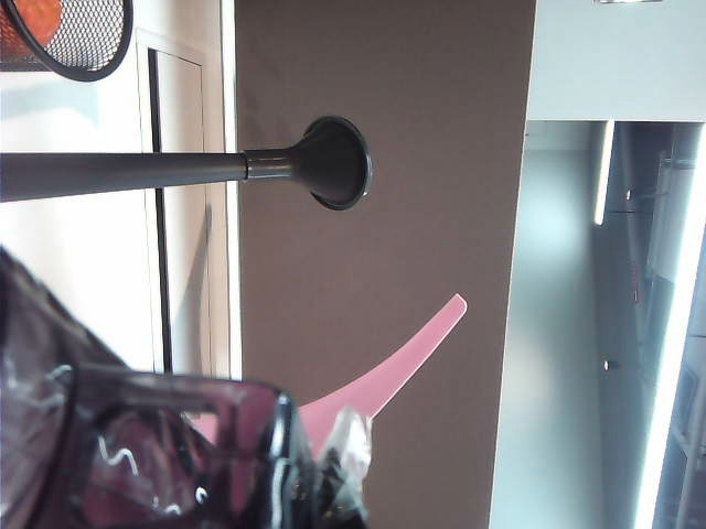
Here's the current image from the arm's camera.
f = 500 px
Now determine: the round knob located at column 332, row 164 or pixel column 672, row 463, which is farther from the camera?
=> Pixel column 672, row 463.
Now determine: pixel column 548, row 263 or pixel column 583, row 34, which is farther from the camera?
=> Pixel column 548, row 263.
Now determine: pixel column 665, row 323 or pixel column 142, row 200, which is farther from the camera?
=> Pixel column 665, row 323.
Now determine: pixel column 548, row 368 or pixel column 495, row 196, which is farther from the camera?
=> Pixel column 548, row 368.
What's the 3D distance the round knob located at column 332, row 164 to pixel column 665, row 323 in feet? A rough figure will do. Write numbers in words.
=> Eleven feet.
